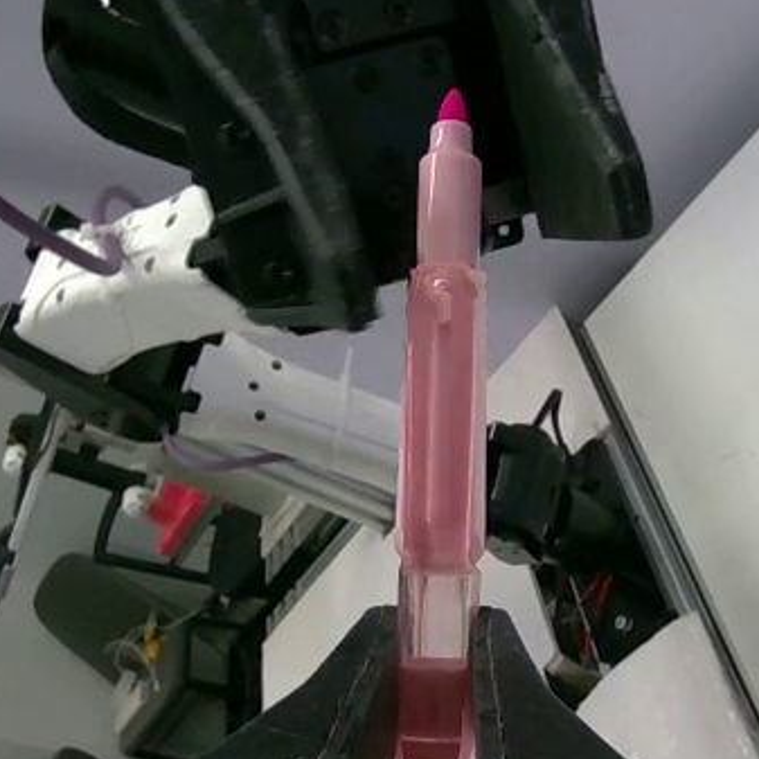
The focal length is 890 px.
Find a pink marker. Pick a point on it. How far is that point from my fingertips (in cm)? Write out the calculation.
Where the fingertips would meet: pixel (437, 625), depth ≈ 14.9 cm
Pink marker: pixel (444, 417), depth ≈ 13.6 cm
Ahead = object depth - fingertip depth = 13.6 - 14.9 = -1.3 cm
Right of the fingertips ≈ 0.2 cm
Down from the fingertips ≈ -3.3 cm
Total distance = √(ahead² + right² + down²) = √((-1.3)² + 0.2² + (-3.3)²) = 3.6 cm
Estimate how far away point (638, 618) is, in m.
0.634
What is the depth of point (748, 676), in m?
0.554
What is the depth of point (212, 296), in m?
0.401
